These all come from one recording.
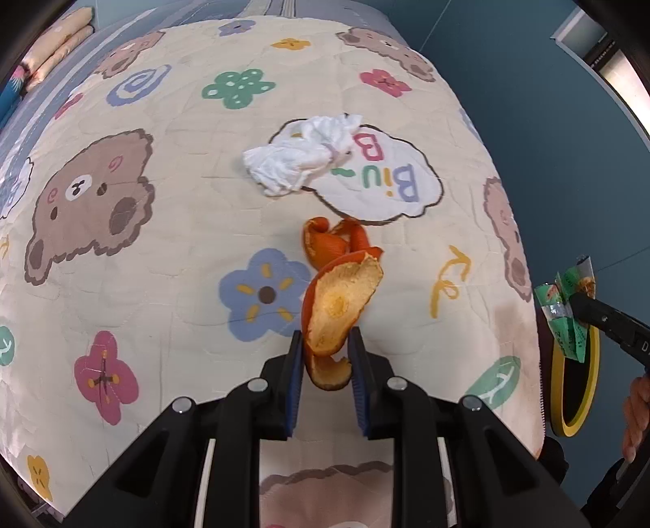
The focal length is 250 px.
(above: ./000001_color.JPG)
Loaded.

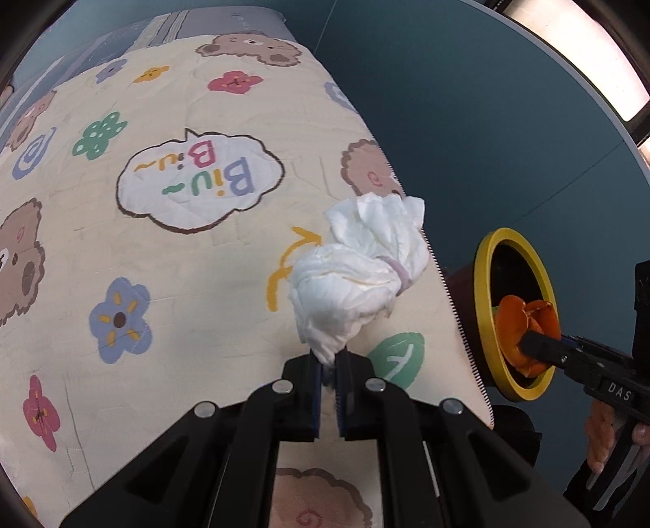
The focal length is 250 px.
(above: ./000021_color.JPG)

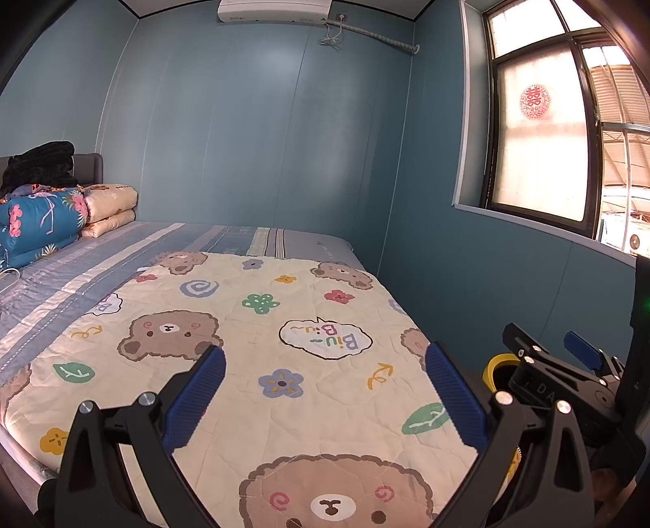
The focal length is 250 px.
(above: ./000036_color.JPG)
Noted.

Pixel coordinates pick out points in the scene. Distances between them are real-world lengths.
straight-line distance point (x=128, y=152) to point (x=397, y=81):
2.34 m
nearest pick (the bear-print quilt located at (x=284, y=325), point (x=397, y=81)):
The bear-print quilt located at (x=284, y=325)
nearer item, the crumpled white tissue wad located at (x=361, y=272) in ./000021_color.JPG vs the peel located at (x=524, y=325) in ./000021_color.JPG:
The crumpled white tissue wad
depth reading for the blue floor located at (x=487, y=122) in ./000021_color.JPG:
0.44 m
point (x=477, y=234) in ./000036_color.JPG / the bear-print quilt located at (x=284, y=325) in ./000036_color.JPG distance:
0.84 m
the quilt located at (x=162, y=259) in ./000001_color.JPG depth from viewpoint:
0.19 m
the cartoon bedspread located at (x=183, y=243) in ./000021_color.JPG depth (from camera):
0.21 m
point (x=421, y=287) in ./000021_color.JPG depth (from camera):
0.25 m
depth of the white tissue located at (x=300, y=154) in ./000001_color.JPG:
0.21 m
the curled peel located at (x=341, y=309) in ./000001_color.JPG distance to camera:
0.12 m
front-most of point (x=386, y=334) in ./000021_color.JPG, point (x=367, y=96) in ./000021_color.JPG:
Point (x=386, y=334) in ./000021_color.JPG
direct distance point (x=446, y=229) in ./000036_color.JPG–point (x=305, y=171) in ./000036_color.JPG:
1.10 m
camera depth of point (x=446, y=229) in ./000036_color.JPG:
1.12 m
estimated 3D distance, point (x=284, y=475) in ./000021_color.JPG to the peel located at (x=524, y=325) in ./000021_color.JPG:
0.22 m
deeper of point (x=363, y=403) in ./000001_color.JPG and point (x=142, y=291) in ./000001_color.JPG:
Point (x=142, y=291) in ./000001_color.JPG
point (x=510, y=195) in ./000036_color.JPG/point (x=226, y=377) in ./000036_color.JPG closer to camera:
Point (x=226, y=377) in ./000036_color.JPG
